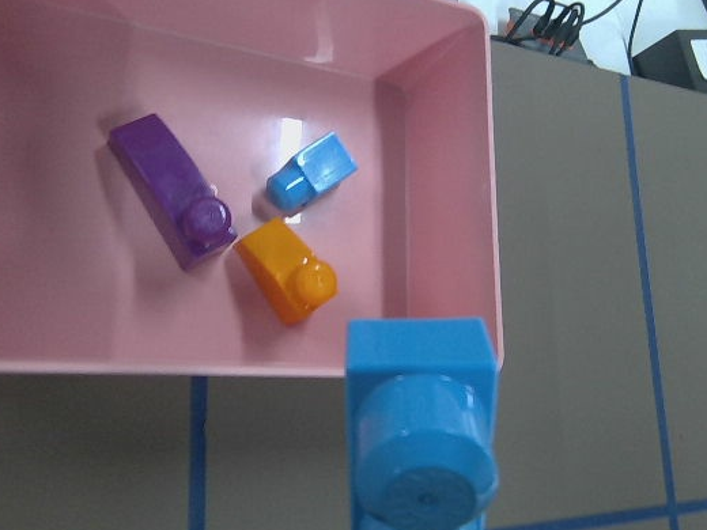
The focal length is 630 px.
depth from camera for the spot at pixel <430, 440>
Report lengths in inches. Somewhere near 4.6 inches.
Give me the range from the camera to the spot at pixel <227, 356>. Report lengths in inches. Close to 16.1 inches.
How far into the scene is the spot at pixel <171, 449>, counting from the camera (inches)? The spot at pixel <171, 449> sits about 15.2 inches away.
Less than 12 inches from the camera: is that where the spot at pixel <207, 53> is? No
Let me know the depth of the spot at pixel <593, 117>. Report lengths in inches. It's roughly 23.1 inches from the lens.
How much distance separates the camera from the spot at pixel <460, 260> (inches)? 16.3 inches.
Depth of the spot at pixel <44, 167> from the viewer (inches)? Its depth is about 15.2 inches.
